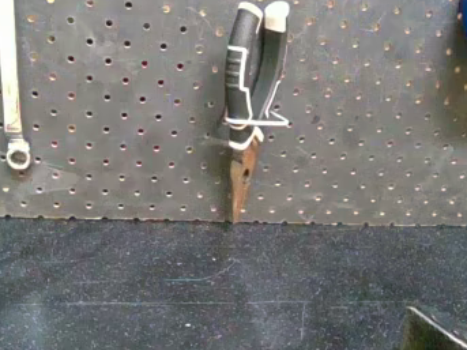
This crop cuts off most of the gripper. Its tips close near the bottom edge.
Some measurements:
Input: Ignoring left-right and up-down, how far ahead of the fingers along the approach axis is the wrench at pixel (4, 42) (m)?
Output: 0.226 m
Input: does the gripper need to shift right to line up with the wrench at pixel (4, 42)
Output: No
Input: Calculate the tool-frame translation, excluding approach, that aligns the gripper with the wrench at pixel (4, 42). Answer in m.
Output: 0.131 m left, then 0.021 m up
